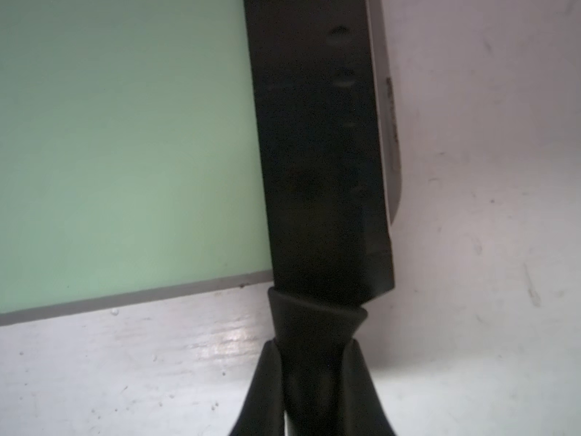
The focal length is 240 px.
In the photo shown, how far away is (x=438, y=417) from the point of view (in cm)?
10.3

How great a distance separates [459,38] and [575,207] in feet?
0.25

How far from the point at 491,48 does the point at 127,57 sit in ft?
0.43

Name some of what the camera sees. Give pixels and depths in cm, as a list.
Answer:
- knife (318, 150): 8.6 cm
- cutting board (110, 150): 9.7 cm

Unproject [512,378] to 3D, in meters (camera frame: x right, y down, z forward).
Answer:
(0.095, 0.064, 0.098)

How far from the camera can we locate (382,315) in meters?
0.10

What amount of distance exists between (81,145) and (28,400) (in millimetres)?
111

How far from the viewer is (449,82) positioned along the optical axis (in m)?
0.09

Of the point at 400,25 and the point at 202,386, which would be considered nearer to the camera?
the point at 400,25

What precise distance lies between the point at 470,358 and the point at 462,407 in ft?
0.07

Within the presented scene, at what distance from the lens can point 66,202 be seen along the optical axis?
0.10m

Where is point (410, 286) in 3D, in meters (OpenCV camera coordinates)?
(0.049, 0.026, 0.097)

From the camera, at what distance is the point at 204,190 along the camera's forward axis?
3.81 inches

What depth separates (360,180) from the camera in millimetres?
85

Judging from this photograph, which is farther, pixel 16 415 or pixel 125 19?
pixel 16 415

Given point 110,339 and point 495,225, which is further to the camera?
point 110,339

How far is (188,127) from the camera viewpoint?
0.09 meters

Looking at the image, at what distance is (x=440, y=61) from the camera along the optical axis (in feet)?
0.28
